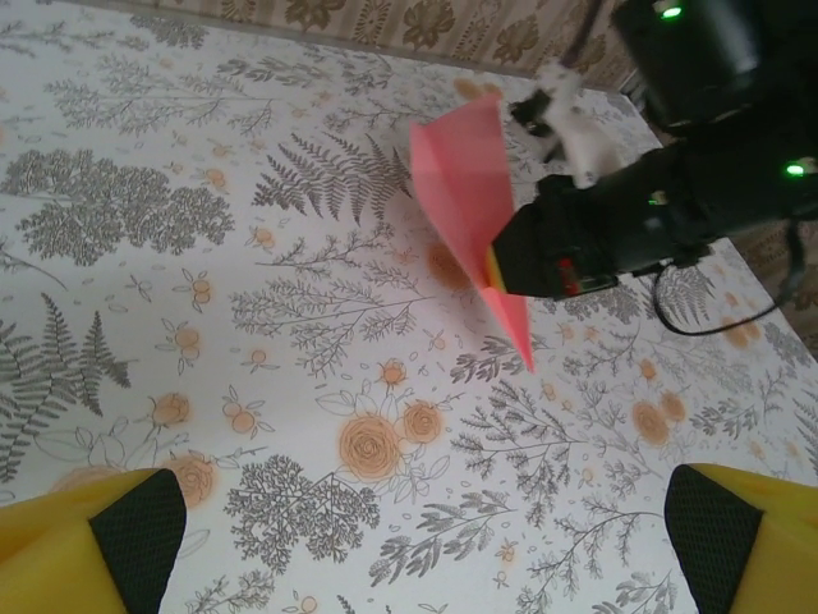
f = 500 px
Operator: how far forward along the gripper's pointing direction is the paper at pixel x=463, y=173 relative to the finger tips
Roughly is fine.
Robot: Roughly 12 inches.
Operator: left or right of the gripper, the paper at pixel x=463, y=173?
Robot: Right, I think.
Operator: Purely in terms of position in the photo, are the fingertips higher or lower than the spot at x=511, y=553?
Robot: In the photo, the fingertips appear higher than the spot at x=511, y=553.
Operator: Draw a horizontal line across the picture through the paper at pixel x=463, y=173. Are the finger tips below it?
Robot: Yes.
